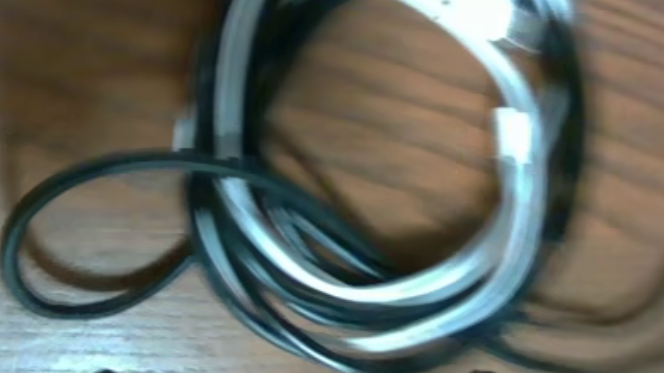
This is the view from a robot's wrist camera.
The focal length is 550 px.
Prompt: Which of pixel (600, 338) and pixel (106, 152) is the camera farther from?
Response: pixel (600, 338)

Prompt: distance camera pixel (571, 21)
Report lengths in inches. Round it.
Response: 8

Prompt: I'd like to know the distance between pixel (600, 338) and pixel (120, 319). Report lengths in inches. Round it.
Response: 8

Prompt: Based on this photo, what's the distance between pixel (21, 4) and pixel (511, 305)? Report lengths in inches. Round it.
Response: 6

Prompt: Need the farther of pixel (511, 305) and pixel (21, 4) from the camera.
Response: pixel (511, 305)

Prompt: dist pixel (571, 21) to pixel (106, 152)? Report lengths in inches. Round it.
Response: 6

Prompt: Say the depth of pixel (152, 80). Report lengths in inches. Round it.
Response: 6

